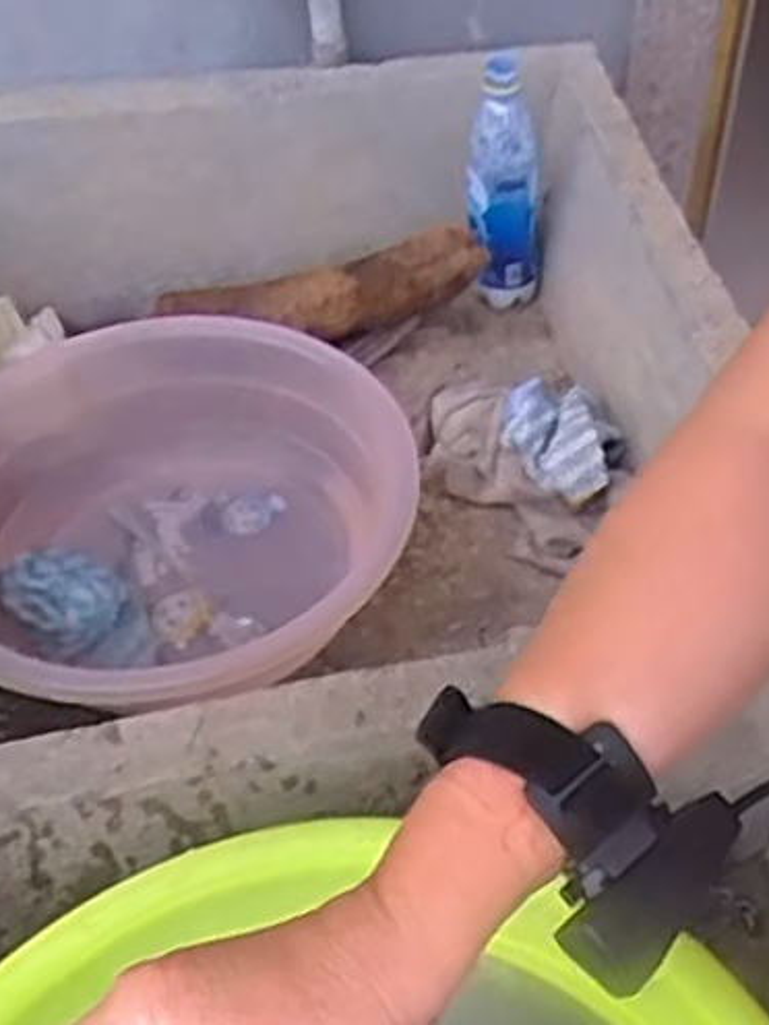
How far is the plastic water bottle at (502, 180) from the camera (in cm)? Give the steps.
Edge pixels: (504, 52), (502, 309)
Real size ≈ 25.5 cm
Size in pixels = √((504 - 502)² + (309 - 52)²) = 257 px
Focal length ≈ 1190 px
Distance = focal length × real size / size in pixels = 1190 × 25.5 / 257 = 118.1 cm
